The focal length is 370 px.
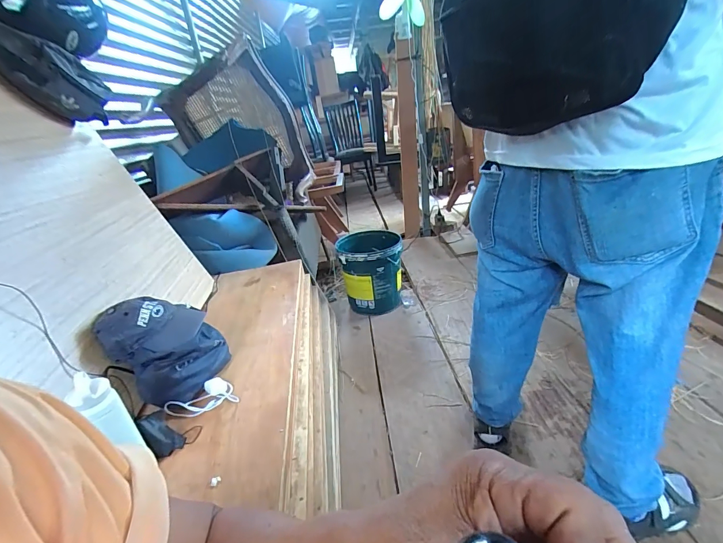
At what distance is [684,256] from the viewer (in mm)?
529

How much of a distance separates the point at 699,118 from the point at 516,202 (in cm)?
26.2

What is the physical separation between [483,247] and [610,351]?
0.29m

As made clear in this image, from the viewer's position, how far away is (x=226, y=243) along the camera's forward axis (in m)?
1.57

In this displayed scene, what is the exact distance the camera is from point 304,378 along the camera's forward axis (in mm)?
1006

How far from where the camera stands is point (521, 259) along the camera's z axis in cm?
73.5

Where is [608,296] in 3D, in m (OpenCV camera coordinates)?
(0.410, 0.042, 0.601)

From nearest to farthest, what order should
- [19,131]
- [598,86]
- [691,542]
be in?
[598,86] < [691,542] < [19,131]

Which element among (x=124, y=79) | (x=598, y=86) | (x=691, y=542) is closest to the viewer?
(x=598, y=86)

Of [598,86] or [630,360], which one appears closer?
[598,86]

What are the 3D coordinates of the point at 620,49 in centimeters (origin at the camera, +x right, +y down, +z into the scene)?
(31.0, -26.5, 43.2)

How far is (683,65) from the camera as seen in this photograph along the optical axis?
47.0 cm

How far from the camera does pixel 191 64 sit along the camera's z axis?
2.17 metres

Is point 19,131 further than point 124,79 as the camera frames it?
No

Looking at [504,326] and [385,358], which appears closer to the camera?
[504,326]

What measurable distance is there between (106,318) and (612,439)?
3.481ft

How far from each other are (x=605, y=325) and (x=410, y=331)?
3.244 feet

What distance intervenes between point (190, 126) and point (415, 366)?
1485mm

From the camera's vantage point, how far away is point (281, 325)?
44.17 inches

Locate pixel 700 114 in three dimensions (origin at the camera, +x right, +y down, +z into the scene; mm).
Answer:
(449, -208, 476)

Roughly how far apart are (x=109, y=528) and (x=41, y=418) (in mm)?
77

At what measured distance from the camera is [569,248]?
2.050ft

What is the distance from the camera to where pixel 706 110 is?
1.551ft
